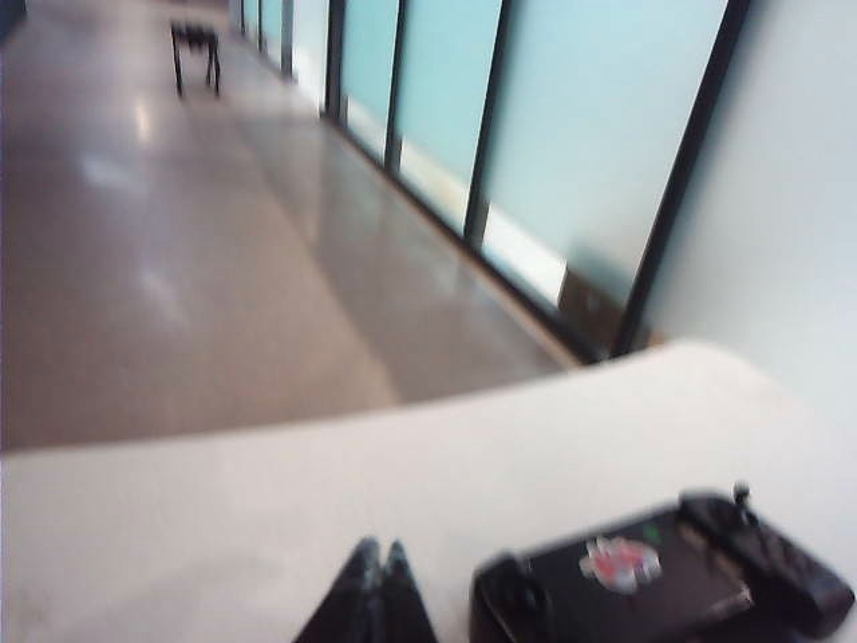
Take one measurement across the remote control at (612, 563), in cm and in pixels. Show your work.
Physical size ~ 20.1 cm
Edge pixels: (488, 563), (822, 563)
Size in pixels = 822 - 488 = 334 px
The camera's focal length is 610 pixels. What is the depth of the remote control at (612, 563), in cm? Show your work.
Distance from the camera = focal length * physical size / size in pixels = 610 * 20.1 / 334 = 36.7 cm
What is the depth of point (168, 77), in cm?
436.4
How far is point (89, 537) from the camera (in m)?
0.363
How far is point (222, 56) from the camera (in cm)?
521.0
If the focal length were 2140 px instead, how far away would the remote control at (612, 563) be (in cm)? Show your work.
Distance from the camera = focal length * physical size / size in pixels = 2140 * 20.1 / 334 = 128.8 cm
